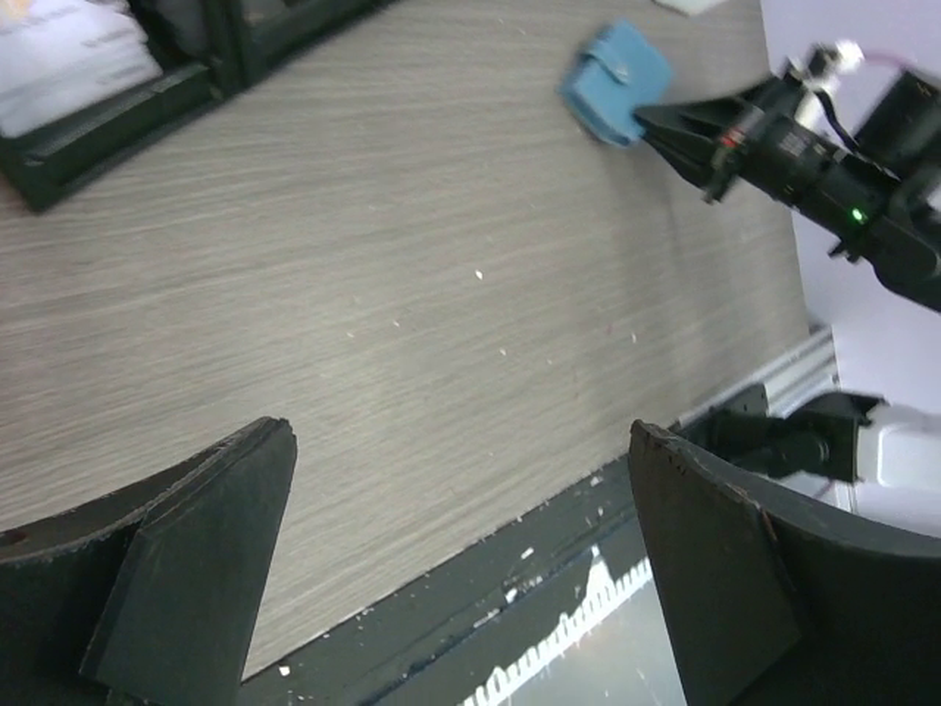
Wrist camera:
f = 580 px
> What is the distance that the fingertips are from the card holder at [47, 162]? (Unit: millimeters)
224 mm away.
